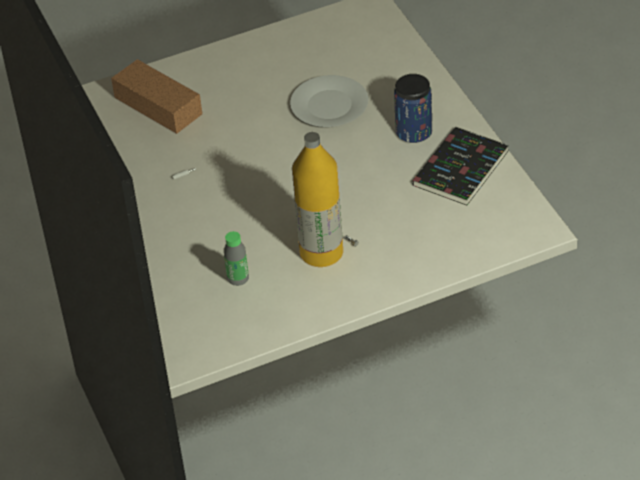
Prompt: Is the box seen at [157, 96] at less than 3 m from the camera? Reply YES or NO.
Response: NO.

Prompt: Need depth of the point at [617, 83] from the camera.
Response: ~5.54 m.

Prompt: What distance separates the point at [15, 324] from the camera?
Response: ~5.02 m.

